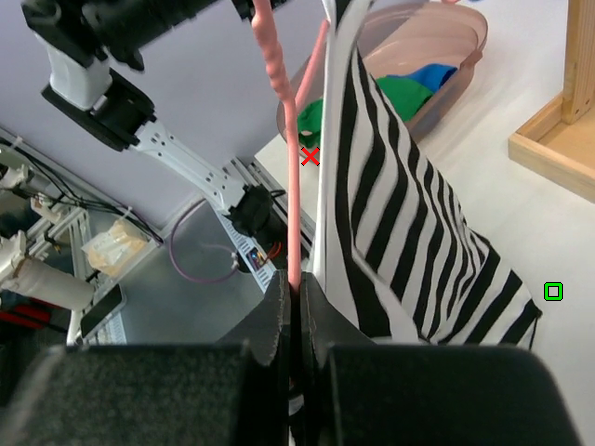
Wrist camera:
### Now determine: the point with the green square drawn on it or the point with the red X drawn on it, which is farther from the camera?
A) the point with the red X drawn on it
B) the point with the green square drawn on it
A) the point with the red X drawn on it

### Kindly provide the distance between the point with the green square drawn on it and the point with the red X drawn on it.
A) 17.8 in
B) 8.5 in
A) 17.8 in

